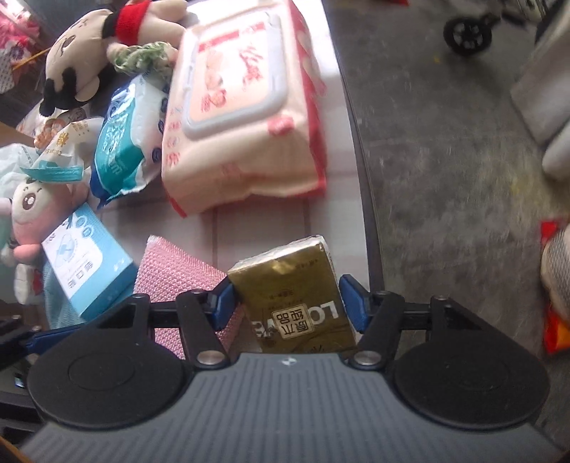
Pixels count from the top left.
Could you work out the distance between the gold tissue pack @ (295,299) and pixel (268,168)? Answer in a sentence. The distance from the gold tissue pack @ (295,299) to pixel (268,168) is 0.078 metres.
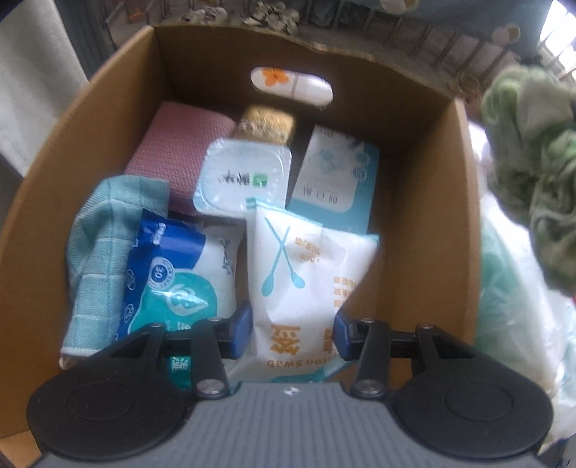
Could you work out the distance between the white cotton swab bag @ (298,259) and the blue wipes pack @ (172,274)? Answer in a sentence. The distance from the white cotton swab bag @ (298,259) to the blue wipes pack @ (172,274) is 0.080 metres.
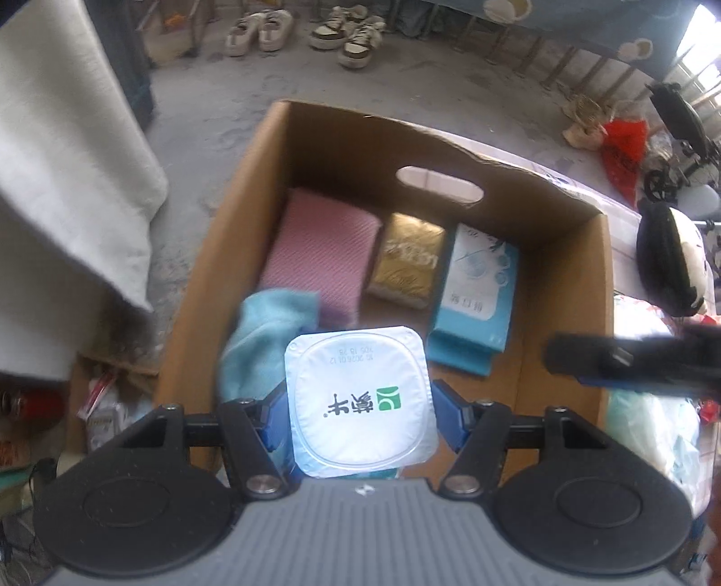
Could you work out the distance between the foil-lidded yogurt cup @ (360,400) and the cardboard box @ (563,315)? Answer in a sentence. The distance from the foil-lidded yogurt cup @ (360,400) to the cardboard box @ (563,315) is 0.212 metres.
